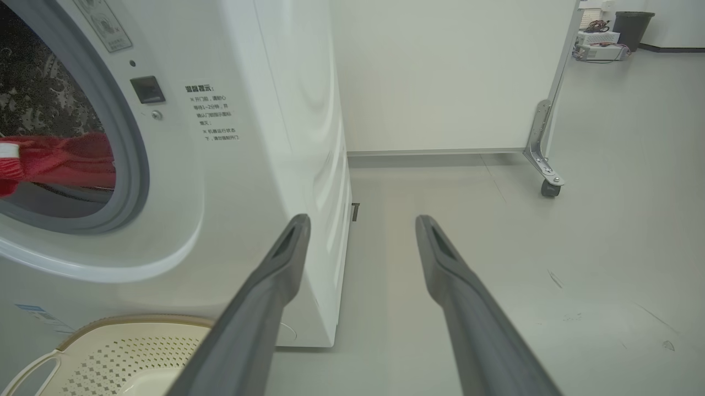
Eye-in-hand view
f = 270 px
Prompt: How far does the camera sit from the surface at (x=388, y=337) (millimetres)? Reply in plain English.
Response: In camera coordinates, the surface at (x=388, y=337) has a depth of 482 mm.

Prompt: From this vantage point, how far off is the surface at (x=603, y=21) (millimetres)? Reply in plain English.
Response: The surface at (x=603, y=21) appears at a camera distance of 2038 mm.

Prompt: What's the range from the camera to the surface at (x=413, y=47) (millimetres)? Reply in plain English.
Response: From the viewpoint of this photo, the surface at (x=413, y=47) is 683 mm away.

